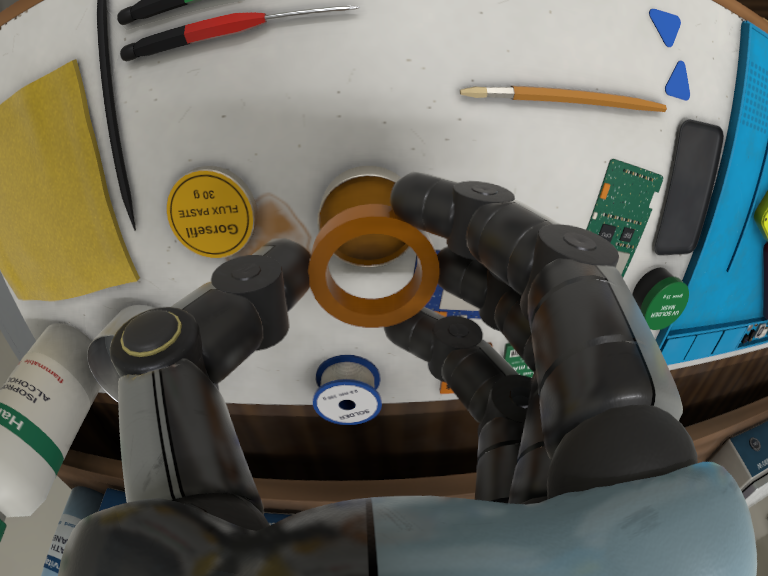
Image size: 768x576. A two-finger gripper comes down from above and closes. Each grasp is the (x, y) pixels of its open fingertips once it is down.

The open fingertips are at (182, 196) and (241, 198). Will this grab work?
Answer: No

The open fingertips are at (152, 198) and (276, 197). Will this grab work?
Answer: Yes

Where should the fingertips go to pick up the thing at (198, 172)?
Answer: [[165, 166], [260, 255]]

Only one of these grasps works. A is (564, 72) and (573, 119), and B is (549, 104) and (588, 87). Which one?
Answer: A

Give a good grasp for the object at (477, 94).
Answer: [[572, 122], [575, 69]]

